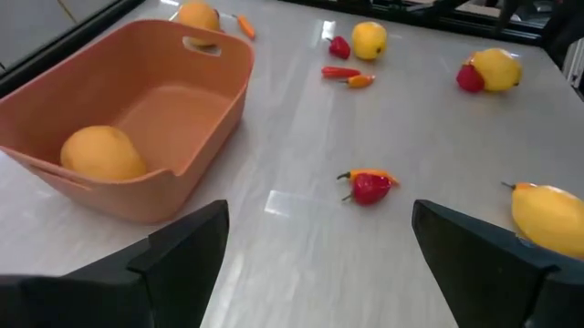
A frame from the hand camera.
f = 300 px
(1) If this photo were mirrored horizontally, which would appear on the right, the fruit at column 100, row 155 or the red pepper at column 333, row 72?
(A) the fruit
(B) the red pepper
Solution: A
(2) Seen from the camera, would moving rightward make the gripper's sideways miss of the red pepper at column 333, row 72 worse?
(A) no
(B) yes
Solution: A
